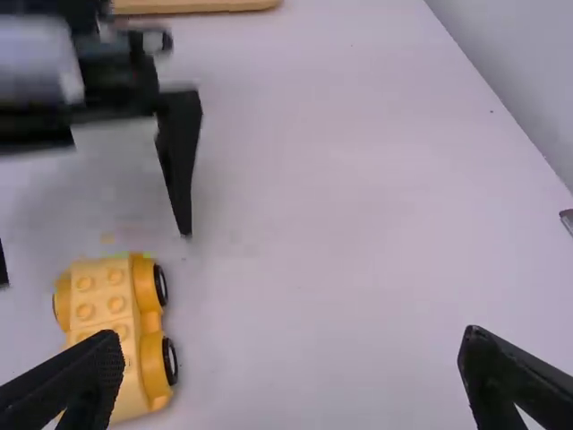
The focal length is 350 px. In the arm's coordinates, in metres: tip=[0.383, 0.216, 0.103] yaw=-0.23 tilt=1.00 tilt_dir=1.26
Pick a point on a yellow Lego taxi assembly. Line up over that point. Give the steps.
Yellow Lego taxi assembly: pixel (118, 295)
Where the gripper would land: (263, 394)
Error right in the picture ≈ -0.084 m
Error up in the picture ≈ 0.045 m
Picture right, in the arm's axes = (cos(yaw), sin(yaw)) = (cos(-0.23), sin(-0.23)) = (0.974, -0.228)
Picture up, in the arm's axes = (-sin(yaw), cos(yaw)) = (0.228, 0.974)
Move = error right × picture right + error up × picture up = -0.084 × (0.974, -0.228) + 0.045 × (0.228, 0.974) = (-0.072, 0.063) m
New position = tip + move = (0.383, 0.216) + (-0.072, 0.063) = (0.311, 0.279) m
Length of the move = √((-0.072)² + 0.063²) = 0.096 m
Lined up before the move (within 0.02 m)? 0.096 ≥ 0.02, so no
